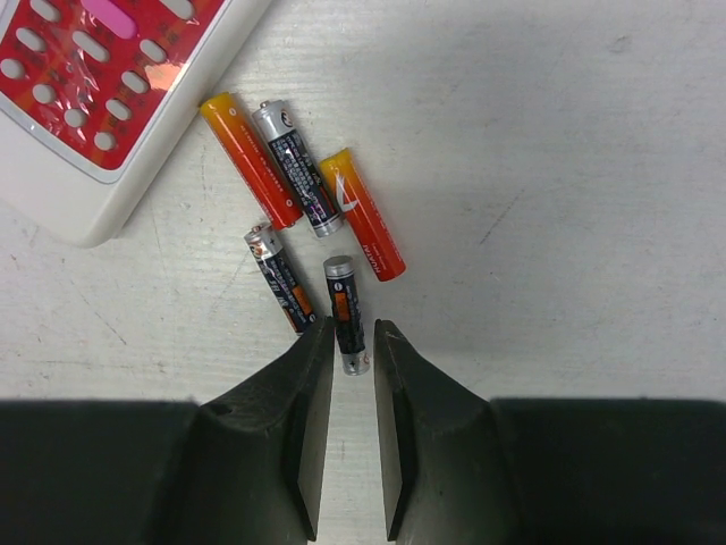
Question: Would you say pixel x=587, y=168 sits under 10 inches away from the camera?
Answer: Yes

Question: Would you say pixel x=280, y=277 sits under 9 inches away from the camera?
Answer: Yes

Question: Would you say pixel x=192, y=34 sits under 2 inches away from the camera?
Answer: No

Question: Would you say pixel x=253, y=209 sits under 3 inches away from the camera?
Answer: No

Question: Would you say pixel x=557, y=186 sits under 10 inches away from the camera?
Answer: Yes

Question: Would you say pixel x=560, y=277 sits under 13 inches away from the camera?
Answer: Yes

